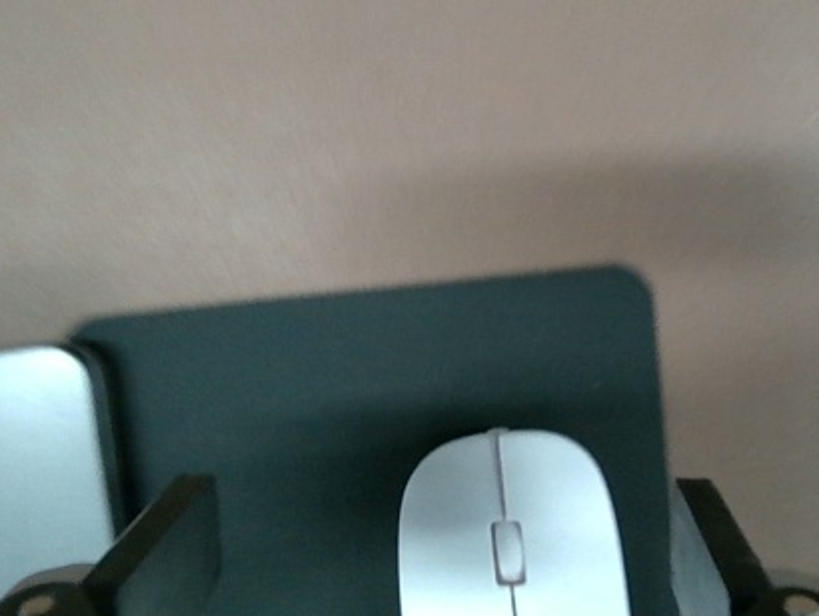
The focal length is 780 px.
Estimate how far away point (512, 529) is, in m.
0.200
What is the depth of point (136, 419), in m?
0.212
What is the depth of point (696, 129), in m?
0.216
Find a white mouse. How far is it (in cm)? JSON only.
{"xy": [512, 571], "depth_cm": 20.0}
